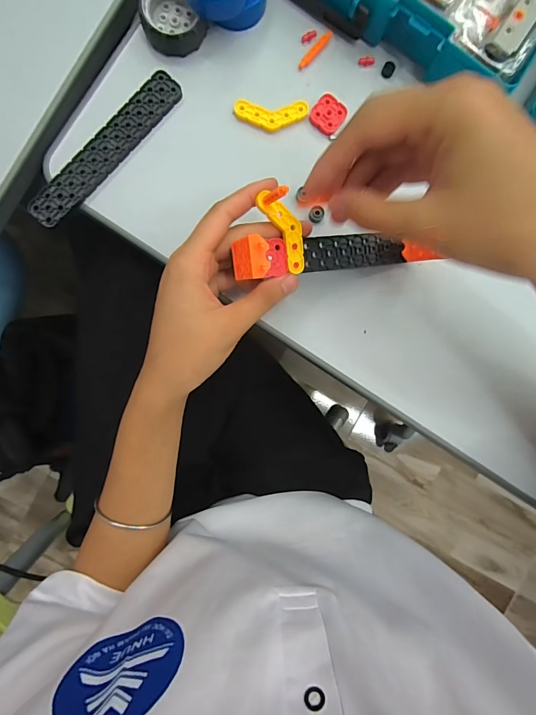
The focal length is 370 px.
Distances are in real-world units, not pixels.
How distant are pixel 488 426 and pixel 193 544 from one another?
10.70 inches

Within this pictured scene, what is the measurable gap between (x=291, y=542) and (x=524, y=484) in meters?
0.208

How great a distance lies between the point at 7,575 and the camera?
0.434m

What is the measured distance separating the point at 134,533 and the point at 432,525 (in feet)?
2.905

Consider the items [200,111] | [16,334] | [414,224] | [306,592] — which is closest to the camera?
[414,224]

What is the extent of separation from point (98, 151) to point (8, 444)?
1.400 ft

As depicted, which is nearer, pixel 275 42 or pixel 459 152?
pixel 459 152

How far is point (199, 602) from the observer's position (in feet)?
0.795

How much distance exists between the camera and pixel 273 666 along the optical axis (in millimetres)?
208

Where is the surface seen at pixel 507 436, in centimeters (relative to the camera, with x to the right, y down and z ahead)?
(20.7, 6.8, 31.8)

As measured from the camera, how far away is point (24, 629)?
0.852 ft

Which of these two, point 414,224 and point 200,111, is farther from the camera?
point 200,111

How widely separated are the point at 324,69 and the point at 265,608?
0.403 meters

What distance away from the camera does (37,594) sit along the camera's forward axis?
299 mm

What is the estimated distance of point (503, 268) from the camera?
0.548 feet

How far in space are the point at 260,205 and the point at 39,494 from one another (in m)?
0.961

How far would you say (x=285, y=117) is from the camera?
0.294 metres

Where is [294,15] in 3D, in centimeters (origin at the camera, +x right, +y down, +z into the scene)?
(2.1, -27.4, 29.5)

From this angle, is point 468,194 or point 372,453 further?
point 372,453

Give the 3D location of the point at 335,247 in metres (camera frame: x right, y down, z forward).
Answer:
(0.051, -0.083, 0.278)

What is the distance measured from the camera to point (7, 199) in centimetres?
29.3

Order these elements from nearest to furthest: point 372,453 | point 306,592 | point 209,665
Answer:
point 209,665
point 306,592
point 372,453

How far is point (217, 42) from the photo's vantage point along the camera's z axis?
29.6 cm
